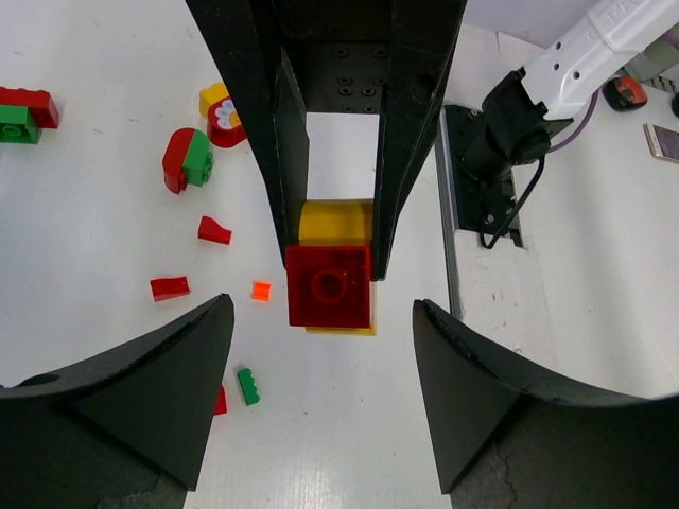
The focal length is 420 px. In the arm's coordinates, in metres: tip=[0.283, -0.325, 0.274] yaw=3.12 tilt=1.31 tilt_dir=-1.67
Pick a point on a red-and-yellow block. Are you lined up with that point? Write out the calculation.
Red-and-yellow block: at (331, 222)
Going straight down, the gripper lands at: (313, 315)
Error right in the picture ~ 0.006 m
Error up in the picture ~ 0.041 m
Picture right, in the arm's axes = (cos(yaw), sin(yaw)) = (cos(3.12), sin(3.12)) = (-1.000, 0.022)
Picture up, in the arm's axes = (-sin(yaw), cos(yaw)) = (-0.022, -1.000)
Move = error right * picture right + error up * picture up = 0.006 * (-1.000, 0.022) + 0.041 * (-0.022, -1.000) = (-0.007, -0.041) m
Target = tip + move = (0.283, -0.325) + (-0.007, -0.041) = (0.276, -0.366) m
Length of the move = sqrt((-0.007)**2 + (-0.041)**2) = 0.042 m
Lined up (within 0.02 m)? 0.042 >= 0.02, so no
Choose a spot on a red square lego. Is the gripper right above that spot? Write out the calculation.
Red square lego: at (329, 278)
Going straight down, the gripper lands at: (313, 315)
Error right in the picture ~ 0.005 m
Error up in the picture ~ 0.014 m
Picture right, in the arm's axes = (cos(yaw), sin(yaw)) = (cos(3.12), sin(3.12)) = (-1.000, 0.022)
Picture up, in the arm's axes = (-sin(yaw), cos(yaw)) = (-0.022, -1.000)
Move = error right * picture right + error up * picture up = 0.005 * (-1.000, 0.022) + 0.014 * (-0.022, -1.000) = (-0.005, -0.014) m
Target = tip + move = (0.283, -0.325) + (-0.005, -0.014) = (0.278, -0.339) m
Length of the move = sqrt((-0.005)**2 + (-0.014)**2) = 0.015 m
Lined up (within 0.02 m)? 0.015 < 0.02, so yes
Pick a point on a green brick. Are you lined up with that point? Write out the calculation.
Green brick: at (196, 167)
Going straight down, the gripper lands at: (313, 315)
Error right in the picture ~ -0.077 m
Error up in the picture ~ 0.203 m
Picture right, in the arm's axes = (cos(yaw), sin(yaw)) = (cos(3.12), sin(3.12)) = (-1.000, 0.022)
Picture up, in the arm's axes = (-sin(yaw), cos(yaw)) = (-0.022, -1.000)
Move = error right * picture right + error up * picture up = -0.077 * (-1.000, 0.022) + 0.203 * (-0.022, -1.000) = (0.073, -0.205) m
Target = tip + move = (0.283, -0.325) + (0.073, -0.205) = (0.356, -0.530) m
Length of the move = sqrt(0.073**2 + (-0.205)**2) = 0.218 m
Lined up (within 0.02 m)? 0.218 >= 0.02, so no
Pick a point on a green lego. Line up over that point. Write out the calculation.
Green lego: at (19, 127)
Going straight down, the gripper lands at: (313, 315)
Error right in the picture ~ -0.240 m
Error up in the picture ~ 0.219 m
Picture right, in the arm's axes = (cos(yaw), sin(yaw)) = (cos(3.12), sin(3.12)) = (-1.000, 0.022)
Picture up, in the arm's axes = (-sin(yaw), cos(yaw)) = (-0.022, -1.000)
Move = error right * picture right + error up * picture up = -0.240 * (-1.000, 0.022) + 0.219 * (-0.022, -1.000) = (0.235, -0.224) m
Target = tip + move = (0.283, -0.325) + (0.235, -0.224) = (0.518, -0.549) m
Length of the move = sqrt(0.235**2 + (-0.224)**2) = 0.325 m
Lined up already (within 0.02 m)? 0.325 >= 0.02, so no
